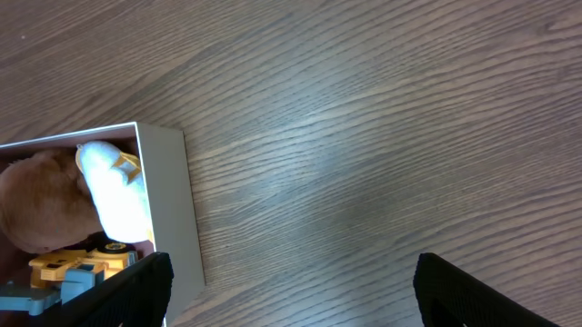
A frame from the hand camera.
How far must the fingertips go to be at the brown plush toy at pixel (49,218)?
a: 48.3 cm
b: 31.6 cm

b: 31.6 cm

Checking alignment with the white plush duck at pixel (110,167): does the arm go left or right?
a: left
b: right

a: left

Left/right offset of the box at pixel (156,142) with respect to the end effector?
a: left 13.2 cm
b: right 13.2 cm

a: left 13.2 cm

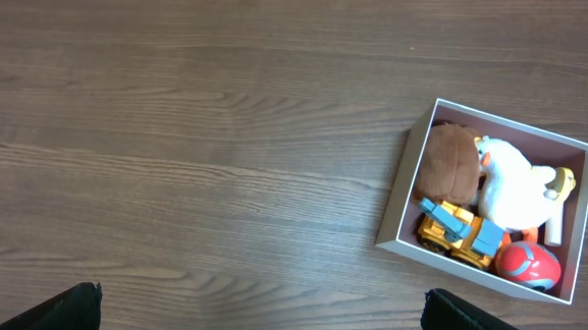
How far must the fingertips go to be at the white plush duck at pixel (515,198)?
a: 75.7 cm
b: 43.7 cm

b: 43.7 cm

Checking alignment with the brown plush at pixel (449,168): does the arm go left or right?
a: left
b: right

b: right

